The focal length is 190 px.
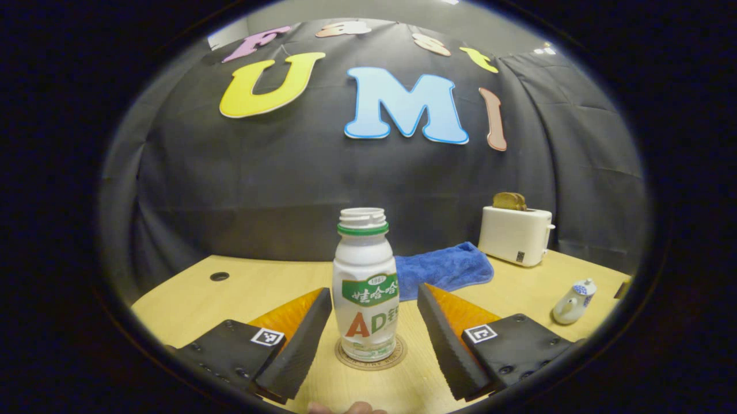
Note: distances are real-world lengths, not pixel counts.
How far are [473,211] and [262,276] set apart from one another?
64.0cm

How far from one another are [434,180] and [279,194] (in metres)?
0.410

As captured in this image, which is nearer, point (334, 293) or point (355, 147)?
point (334, 293)

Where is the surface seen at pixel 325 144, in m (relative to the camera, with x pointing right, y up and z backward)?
(-0.106, 0.183, -0.415)

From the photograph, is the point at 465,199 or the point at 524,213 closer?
the point at 524,213

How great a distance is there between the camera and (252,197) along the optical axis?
40.0 centimetres

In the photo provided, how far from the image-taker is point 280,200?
0.415 m

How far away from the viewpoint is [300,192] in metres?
0.421

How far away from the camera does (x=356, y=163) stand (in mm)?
434

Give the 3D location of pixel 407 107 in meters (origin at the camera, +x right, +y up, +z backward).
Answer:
(0.111, 0.326, -0.429)

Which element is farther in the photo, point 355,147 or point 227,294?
point 355,147

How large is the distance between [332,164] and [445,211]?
344 millimetres

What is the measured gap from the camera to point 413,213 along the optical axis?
477 mm

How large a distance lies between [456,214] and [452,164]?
17.1 cm

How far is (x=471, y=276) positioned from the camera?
0.342 m

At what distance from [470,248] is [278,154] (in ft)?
1.891

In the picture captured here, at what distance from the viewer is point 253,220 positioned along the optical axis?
411 millimetres

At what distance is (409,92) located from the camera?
42.5cm

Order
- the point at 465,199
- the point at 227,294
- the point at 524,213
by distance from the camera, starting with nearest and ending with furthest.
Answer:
1. the point at 227,294
2. the point at 524,213
3. the point at 465,199

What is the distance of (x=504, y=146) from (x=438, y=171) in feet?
1.226

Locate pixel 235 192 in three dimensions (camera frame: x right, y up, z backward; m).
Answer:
(-0.350, 0.049, -0.389)

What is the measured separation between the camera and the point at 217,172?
0.368 metres

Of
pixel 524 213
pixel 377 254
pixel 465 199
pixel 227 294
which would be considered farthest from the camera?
pixel 465 199
